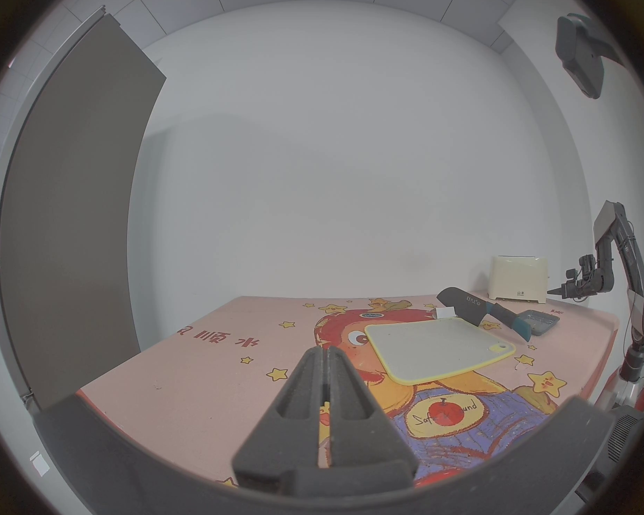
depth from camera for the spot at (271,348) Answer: 29.2 cm
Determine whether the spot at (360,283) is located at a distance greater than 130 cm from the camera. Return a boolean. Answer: false
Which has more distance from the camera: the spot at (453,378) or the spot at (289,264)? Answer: the spot at (289,264)
